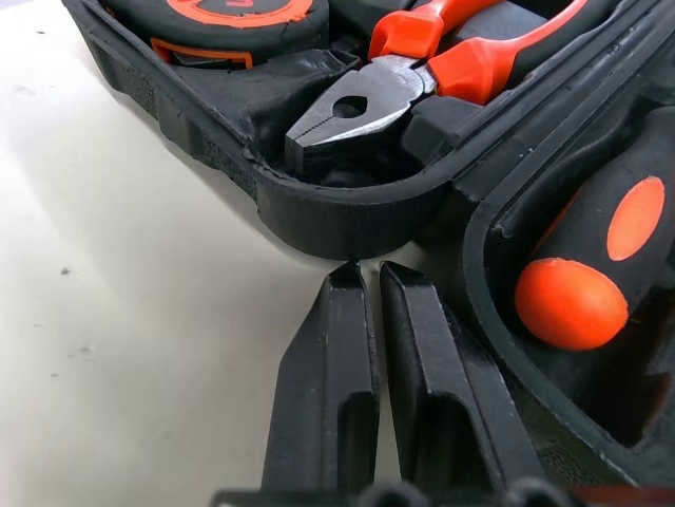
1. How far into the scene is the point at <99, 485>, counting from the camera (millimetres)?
Depth: 76 millimetres.
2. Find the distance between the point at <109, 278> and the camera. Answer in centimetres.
That's 10.0 centimetres.
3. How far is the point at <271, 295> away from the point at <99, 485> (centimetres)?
Around 4.9 centimetres, point to point.
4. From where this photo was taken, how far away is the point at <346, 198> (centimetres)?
Its depth is about 8.3 centimetres.
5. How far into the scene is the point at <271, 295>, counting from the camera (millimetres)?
Roughly 100 millimetres.
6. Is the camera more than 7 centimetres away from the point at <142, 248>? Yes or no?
Yes.
